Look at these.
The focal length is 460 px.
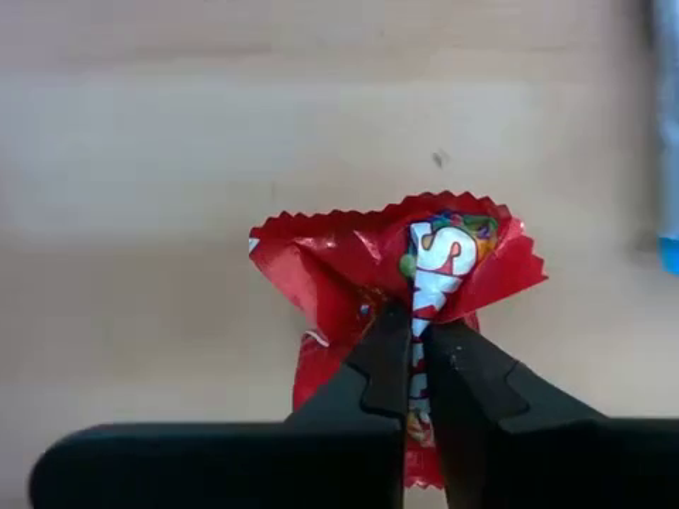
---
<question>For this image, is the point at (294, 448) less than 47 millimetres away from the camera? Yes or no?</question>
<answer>Yes</answer>
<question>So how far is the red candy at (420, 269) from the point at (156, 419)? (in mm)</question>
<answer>103</answer>
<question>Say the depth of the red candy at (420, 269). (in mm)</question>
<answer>98</answer>
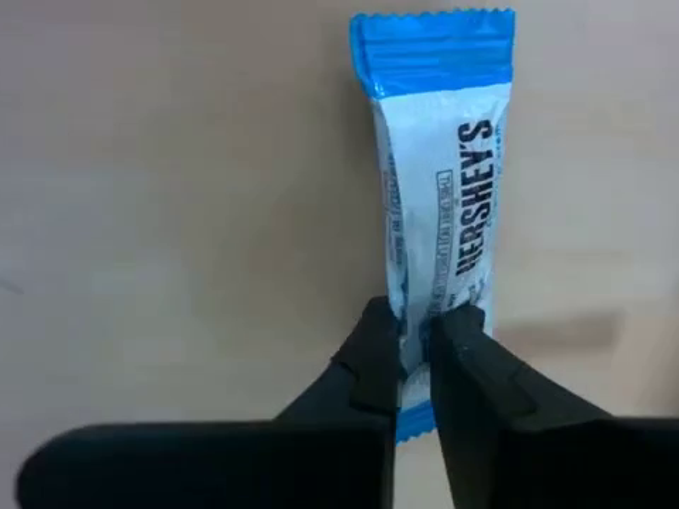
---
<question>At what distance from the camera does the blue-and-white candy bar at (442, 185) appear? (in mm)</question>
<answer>84</answer>
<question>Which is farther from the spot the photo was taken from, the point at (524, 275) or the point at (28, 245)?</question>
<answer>point at (524, 275)</answer>
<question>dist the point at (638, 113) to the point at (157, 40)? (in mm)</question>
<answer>104</answer>
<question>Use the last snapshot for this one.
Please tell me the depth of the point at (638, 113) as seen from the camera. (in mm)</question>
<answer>103</answer>
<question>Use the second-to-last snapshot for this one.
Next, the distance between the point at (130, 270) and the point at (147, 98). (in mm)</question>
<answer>50</answer>
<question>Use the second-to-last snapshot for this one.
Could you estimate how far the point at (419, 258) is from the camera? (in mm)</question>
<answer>98</answer>
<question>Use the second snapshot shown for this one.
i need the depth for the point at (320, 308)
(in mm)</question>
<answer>108</answer>
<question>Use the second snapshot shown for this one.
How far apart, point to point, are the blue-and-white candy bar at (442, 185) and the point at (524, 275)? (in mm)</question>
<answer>46</answer>
